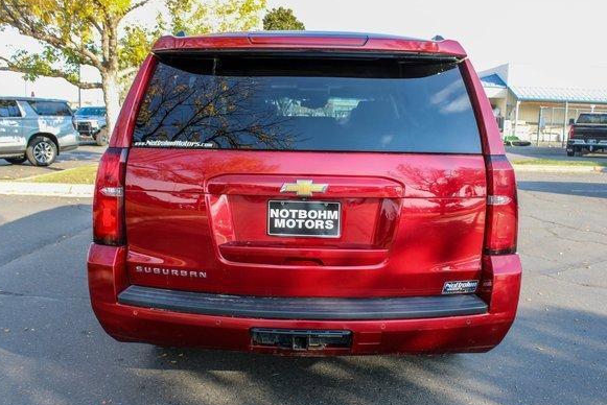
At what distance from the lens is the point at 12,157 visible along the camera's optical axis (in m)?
14.8

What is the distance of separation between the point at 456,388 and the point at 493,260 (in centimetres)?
101

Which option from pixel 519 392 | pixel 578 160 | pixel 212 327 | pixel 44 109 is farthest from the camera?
pixel 578 160

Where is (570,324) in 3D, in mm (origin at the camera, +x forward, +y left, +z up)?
(4264, -2147, -977)

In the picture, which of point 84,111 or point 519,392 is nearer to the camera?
point 519,392

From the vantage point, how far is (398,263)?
104 inches

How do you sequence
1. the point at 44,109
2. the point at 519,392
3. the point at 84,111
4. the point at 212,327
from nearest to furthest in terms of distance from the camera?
the point at 212,327, the point at 519,392, the point at 44,109, the point at 84,111

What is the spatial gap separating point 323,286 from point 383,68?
119 centimetres

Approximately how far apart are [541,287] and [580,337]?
122cm

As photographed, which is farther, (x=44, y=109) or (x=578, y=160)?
(x=578, y=160)

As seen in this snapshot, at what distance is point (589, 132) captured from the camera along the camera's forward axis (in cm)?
2423

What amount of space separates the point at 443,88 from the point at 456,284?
1028mm

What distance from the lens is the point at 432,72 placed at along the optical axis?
2.83 m

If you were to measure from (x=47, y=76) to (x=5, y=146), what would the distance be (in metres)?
2.78

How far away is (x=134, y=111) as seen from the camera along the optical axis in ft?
9.14

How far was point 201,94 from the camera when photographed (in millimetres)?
2779

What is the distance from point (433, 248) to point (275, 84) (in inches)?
46.1

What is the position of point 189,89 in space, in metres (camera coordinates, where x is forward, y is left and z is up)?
(2.80, 0.60, 0.60)

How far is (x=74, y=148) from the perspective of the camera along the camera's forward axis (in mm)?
16183

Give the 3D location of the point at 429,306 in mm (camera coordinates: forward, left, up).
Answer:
(2640, -628, -516)

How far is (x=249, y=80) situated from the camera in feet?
9.13

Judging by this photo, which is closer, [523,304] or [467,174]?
[467,174]

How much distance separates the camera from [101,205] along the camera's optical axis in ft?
8.89
